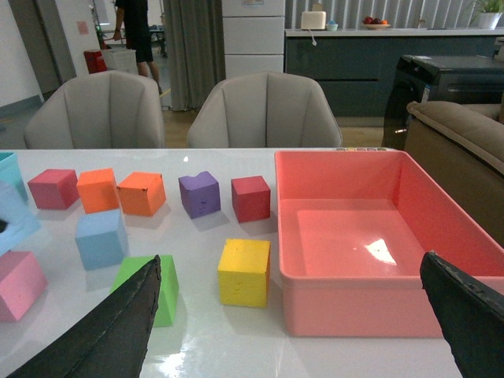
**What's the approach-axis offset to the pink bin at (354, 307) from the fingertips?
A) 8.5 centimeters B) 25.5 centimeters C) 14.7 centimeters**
C)

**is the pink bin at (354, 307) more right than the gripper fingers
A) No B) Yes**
B)

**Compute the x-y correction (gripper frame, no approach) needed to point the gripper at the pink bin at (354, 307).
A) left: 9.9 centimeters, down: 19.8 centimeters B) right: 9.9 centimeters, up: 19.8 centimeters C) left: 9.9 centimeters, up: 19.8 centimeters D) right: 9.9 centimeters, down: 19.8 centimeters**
D)

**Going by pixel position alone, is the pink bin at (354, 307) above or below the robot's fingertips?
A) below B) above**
A)

